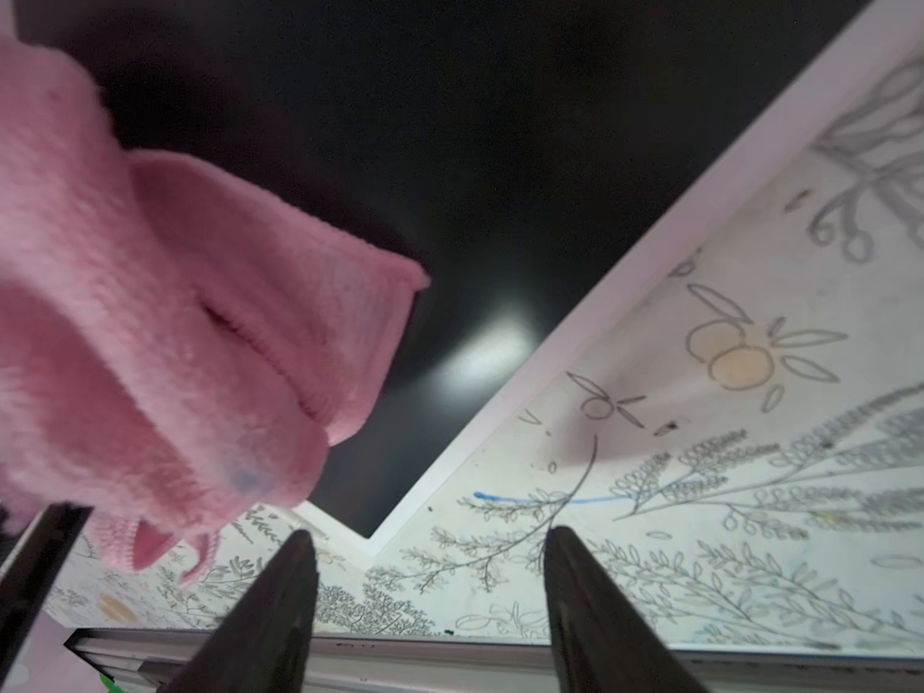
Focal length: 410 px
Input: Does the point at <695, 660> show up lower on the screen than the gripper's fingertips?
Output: Yes.
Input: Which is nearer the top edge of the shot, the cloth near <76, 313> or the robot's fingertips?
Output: The cloth near <76, 313>.
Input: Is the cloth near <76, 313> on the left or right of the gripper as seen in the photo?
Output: Left.
